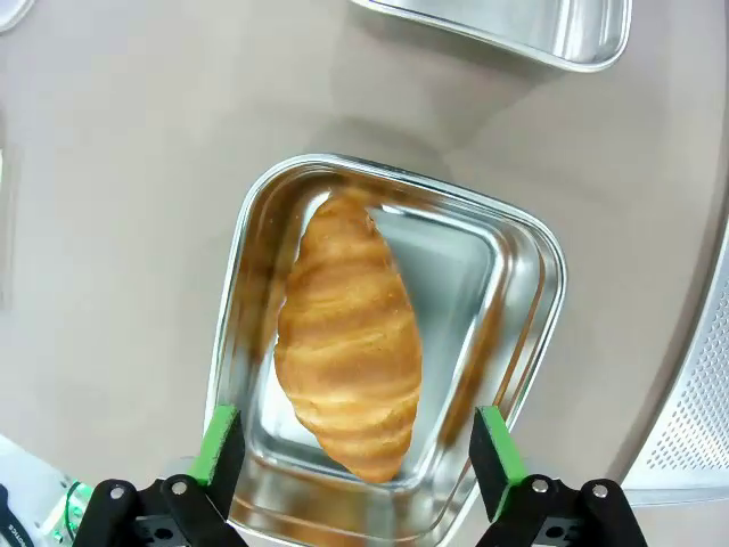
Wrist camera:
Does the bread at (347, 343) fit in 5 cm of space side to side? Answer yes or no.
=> No.
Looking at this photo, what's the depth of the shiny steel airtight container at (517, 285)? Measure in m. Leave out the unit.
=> 0.178
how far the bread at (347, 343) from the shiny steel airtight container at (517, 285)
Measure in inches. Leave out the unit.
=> 3.1
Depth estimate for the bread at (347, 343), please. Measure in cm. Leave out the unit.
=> 16.9
